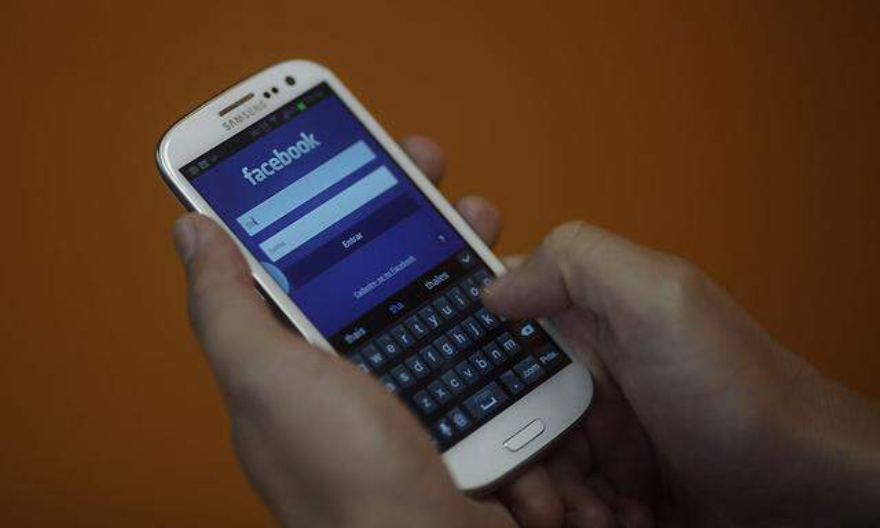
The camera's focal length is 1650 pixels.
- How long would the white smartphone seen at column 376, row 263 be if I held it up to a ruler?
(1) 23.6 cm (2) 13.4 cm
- 2
